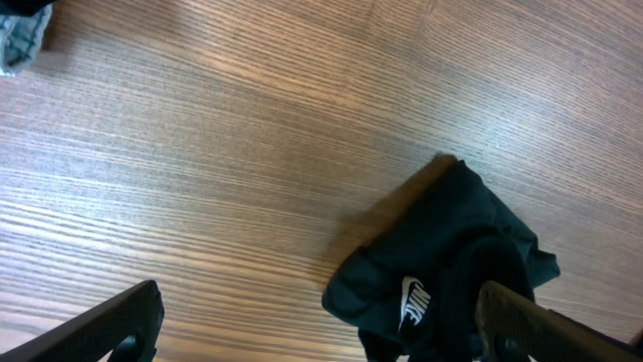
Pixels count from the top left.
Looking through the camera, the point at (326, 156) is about 9.5 in away.
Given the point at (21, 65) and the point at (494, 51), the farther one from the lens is the point at (494, 51).
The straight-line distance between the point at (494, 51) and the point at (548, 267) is 7.7 in.
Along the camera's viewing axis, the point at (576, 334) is 2.5 in out.
